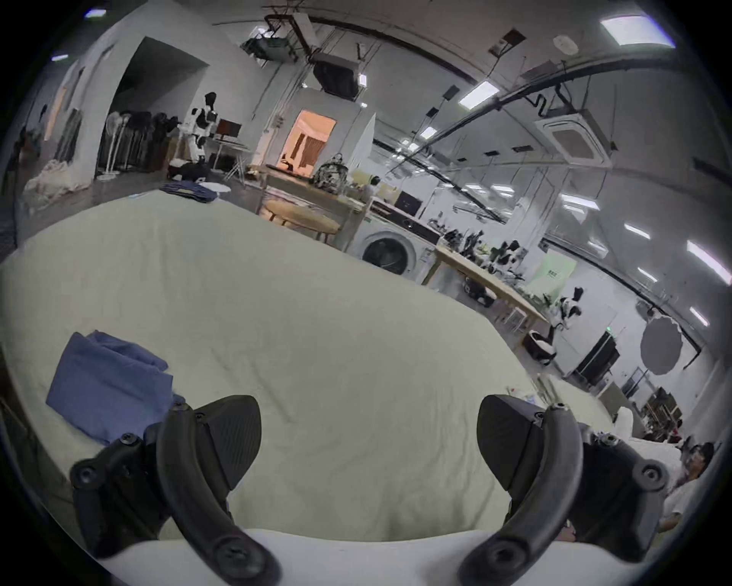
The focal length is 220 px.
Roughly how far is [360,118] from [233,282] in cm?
666.6

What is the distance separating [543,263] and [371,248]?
17.181 feet

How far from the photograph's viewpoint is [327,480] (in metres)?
0.23

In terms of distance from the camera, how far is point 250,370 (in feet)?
1.08

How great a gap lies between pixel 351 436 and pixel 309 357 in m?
0.18

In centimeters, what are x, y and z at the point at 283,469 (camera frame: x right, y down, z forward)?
(-11.5, 24.3, 22.2)

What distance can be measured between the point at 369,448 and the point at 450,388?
1.054 feet

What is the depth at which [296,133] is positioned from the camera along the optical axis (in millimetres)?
5121

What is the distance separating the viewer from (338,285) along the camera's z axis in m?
0.75

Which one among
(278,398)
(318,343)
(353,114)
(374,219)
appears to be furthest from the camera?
(353,114)

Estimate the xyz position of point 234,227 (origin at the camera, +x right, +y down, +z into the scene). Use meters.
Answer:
(-0.519, -0.262, 0.729)

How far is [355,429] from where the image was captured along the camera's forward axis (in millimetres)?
332

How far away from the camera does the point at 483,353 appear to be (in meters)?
0.81

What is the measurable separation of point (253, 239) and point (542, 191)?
789.1 cm

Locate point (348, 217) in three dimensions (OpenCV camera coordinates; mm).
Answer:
(-142, -601, 1649)

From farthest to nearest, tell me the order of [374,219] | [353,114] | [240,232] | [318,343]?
1. [353,114]
2. [374,219]
3. [240,232]
4. [318,343]

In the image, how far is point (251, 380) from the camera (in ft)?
1.03

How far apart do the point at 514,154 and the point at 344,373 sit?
994.6 centimetres

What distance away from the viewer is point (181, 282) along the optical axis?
38.3 centimetres

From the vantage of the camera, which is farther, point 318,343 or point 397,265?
point 397,265

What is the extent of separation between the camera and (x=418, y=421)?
401 millimetres

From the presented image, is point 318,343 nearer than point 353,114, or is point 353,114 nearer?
point 318,343

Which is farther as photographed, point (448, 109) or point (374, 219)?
point (448, 109)
